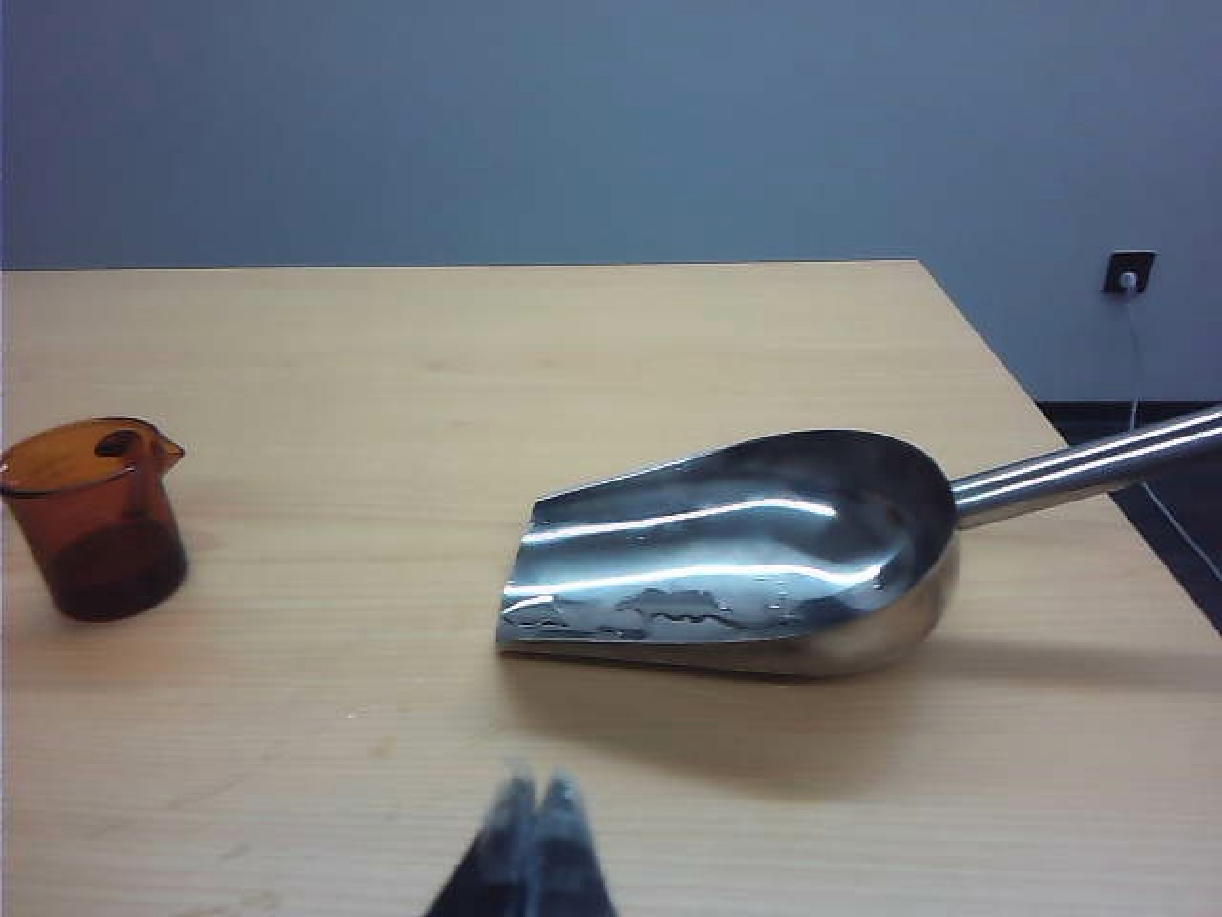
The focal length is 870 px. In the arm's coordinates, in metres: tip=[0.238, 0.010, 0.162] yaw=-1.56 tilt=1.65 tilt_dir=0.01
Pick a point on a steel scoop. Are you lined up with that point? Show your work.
Steel scoop: pixel (745, 551)
Going straight down, the gripper lands: below the image
Gap right in the image: about 0.050 m
Gap up in the image: about 0.217 m
Image right, in the arm's axes = (cos(yaw), sin(yaw)) = (cos(-1.56), sin(-1.56)) = (0.011, -1.000)
Image up, in the arm's axes = (-sin(yaw), cos(yaw)) = (1.000, 0.011)
Move = gap right * image right + gap up * image up = 0.050 * (0.011, -1.000) + 0.217 * (1.000, 0.011) = (0.218, -0.048) m
Target = tip + move = (0.238, 0.010) + (0.218, -0.048) = (0.456, -0.038) m
Length of the move = sqrt(0.218^2 + (-0.048)^2) = 0.223 m
Lined up (within 0.02 m)? 0.223 >= 0.02, so no
